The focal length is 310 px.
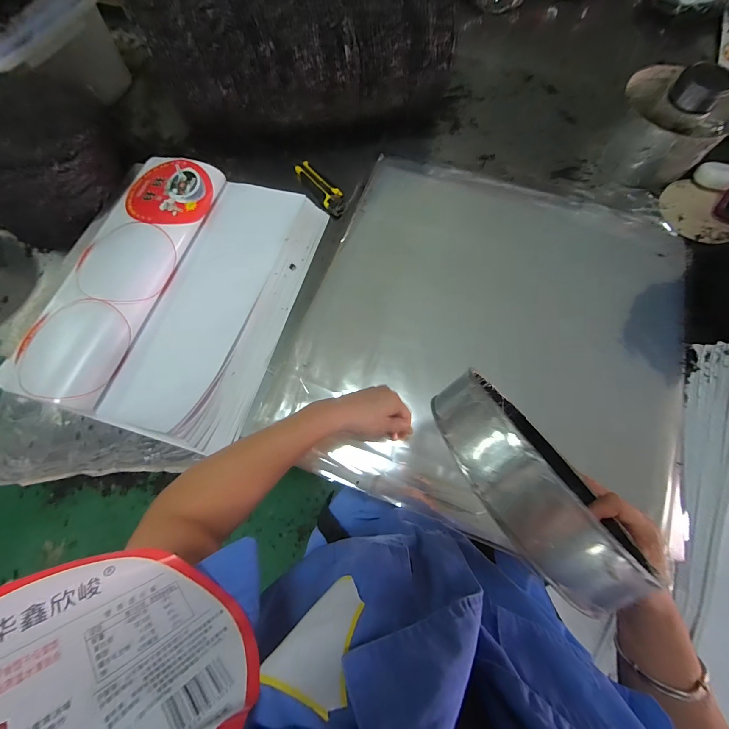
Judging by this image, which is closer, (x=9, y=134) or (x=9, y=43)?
(x=9, y=134)

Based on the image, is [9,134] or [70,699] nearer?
[70,699]

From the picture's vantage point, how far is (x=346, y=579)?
219mm

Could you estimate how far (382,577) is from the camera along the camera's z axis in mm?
229

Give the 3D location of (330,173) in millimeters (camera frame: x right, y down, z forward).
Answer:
(-71, -404, 664)

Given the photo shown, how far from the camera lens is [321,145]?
24.32 inches

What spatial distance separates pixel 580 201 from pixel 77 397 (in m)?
0.927

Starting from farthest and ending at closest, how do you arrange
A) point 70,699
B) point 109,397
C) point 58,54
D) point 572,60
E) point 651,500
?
1. point 572,60
2. point 58,54
3. point 109,397
4. point 651,500
5. point 70,699

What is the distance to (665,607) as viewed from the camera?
0.846ft

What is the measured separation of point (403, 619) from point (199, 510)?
0.615ft

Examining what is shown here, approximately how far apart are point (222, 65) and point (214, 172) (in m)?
0.149

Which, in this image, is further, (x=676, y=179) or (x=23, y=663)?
(x=676, y=179)

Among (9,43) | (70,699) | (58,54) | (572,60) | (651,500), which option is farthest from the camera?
(572,60)

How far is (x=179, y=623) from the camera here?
0.185 m

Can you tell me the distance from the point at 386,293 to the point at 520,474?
37.5cm

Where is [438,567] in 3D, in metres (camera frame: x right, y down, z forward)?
(0.063, 0.171, 0.264)

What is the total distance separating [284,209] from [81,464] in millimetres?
948

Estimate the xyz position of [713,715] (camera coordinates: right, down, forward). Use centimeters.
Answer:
(27.3, 27.5, 24.6)

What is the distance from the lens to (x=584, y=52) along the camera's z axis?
0.799m

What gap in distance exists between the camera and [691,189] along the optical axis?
22.77 inches

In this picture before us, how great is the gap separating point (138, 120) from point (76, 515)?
1.147 meters

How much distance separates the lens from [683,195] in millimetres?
576

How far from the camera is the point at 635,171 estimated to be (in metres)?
0.580
